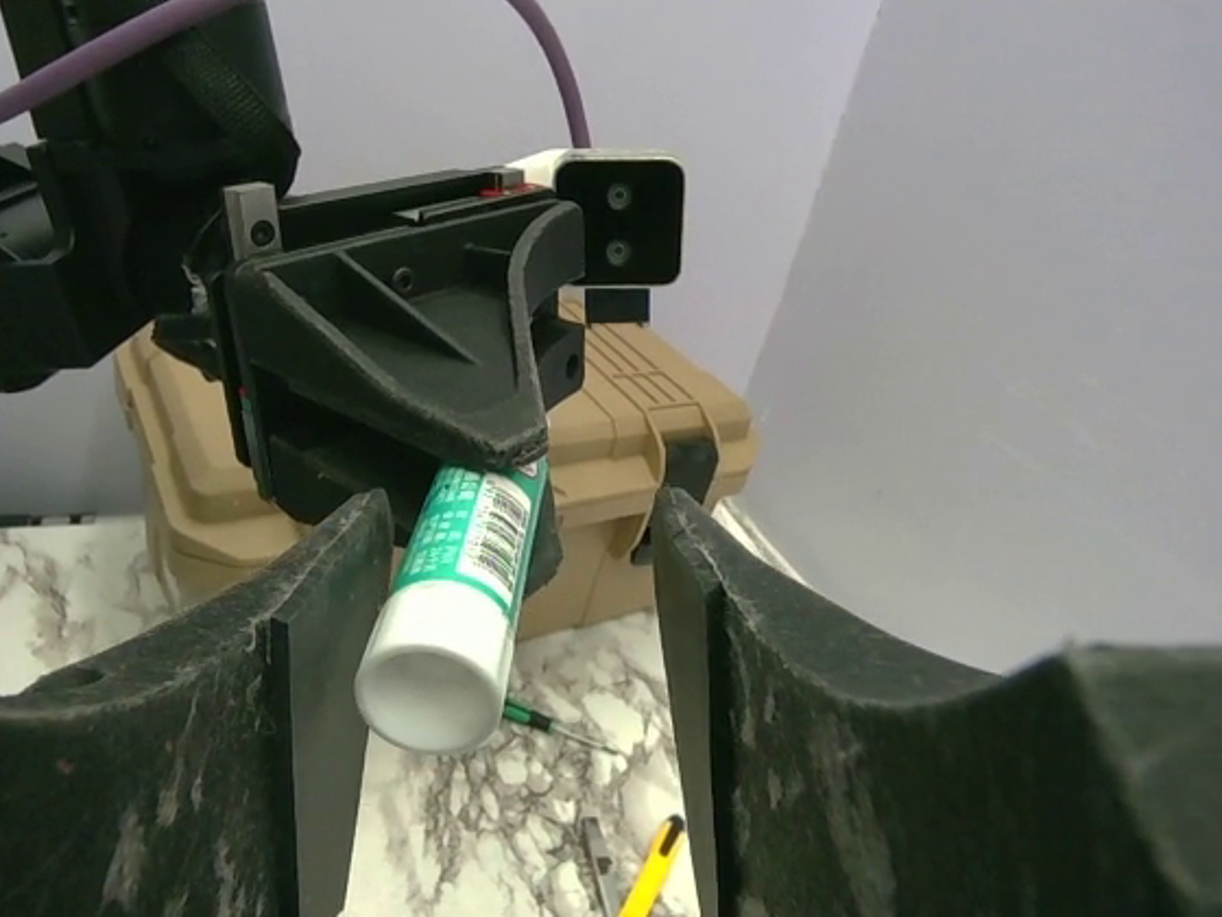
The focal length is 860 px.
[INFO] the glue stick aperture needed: 1.7 cm
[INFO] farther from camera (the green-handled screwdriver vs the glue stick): the green-handled screwdriver
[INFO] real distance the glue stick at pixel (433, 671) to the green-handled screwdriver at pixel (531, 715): 56.3 cm
